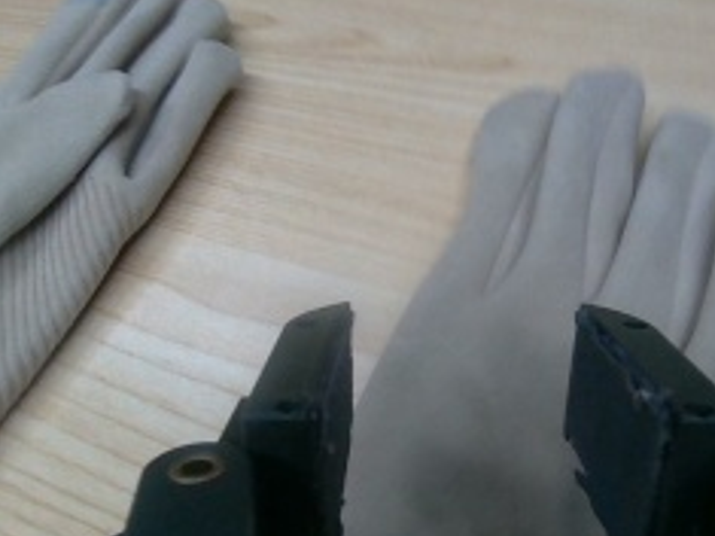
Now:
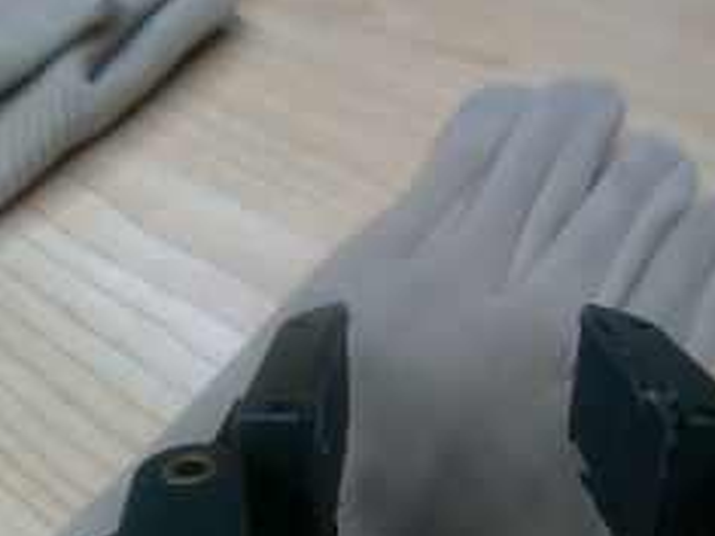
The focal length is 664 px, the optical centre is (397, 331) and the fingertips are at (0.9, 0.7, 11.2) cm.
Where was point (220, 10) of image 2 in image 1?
[229, 75]
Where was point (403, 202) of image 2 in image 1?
[462, 233]
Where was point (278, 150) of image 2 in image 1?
[320, 202]
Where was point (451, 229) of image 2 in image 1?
[520, 253]
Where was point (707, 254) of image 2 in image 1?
out of view
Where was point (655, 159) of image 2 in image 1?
[688, 138]
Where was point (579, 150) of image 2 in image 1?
[616, 145]
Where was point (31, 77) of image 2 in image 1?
[73, 184]
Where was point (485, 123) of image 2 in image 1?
[515, 134]
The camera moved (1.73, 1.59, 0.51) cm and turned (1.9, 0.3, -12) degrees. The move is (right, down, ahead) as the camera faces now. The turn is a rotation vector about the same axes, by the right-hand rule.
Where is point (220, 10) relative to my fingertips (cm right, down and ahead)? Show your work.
Same point in image 1: (229, 75)
Lens distortion: small
With the camera's turn undone = (229, 75) rotated by (-1.9, -0.3, 12) degrees = (281, 70)
Disparity in x = 281 - 220 = 61 px
Pixels from centre = 281 - 397 = -116 px
Depth = (focal length * move right - pixels from centre * move ahead) / disparity = (664 * 1.73 - (-116) * 0.51) / 61 = (1148.72 - (-59.16)) / 61 = 1207.88 / 61 = 19.8 cm
Right of the camera = (x - centre x) * depth / focal length = (220 - 397) * 19.8 / 664 = -5.3 cm
Down from the camera = (y - centre y) * depth / focal length = (10 - 331) * 19.8 / 664 = -9.6 cm
Offset = (right, down, depth) - fingertips = (-5.3, -9.6, 19.8) - (0.9, 0.7, 11.2) = (-6.2, -10.3, 8.6) cm
Between the fingers? no
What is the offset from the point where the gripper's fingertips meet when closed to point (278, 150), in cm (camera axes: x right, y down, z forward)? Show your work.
Same point in image 1: (320, 202)
Lens distortion: small
With the camera's turn undone = (320, 202) rotated by (-1.9, -0.3, 12) degrees = (343, 211)
Disparity in x = 343 - 278 = 65 px
Pixels from centre = 343 - 397 = -54 px
Depth = (focal length * move right - pixels from centre * move ahead) / disparity = (664 * 1.73 - (-54) * 0.51) / 65 = (1148.72 - (-27.54)) / 65 = 1176.26 / 65 = 18.1 cm
Right of the camera = (x - centre x) * depth / focal length = (278 - 397) * 18.1 / 664 = -3.2 cm
Down from the camera = (y - centre y) * depth / focal length = (150 - 331) * 18.1 / 664 = -4.9 cm
Offset = (right, down, depth) - fingertips = (-3.2, -4.9, 18.1) - (0.9, 0.7, 11.2) = (-4.1, -5.6, 6.9) cm
Between the fingers? no
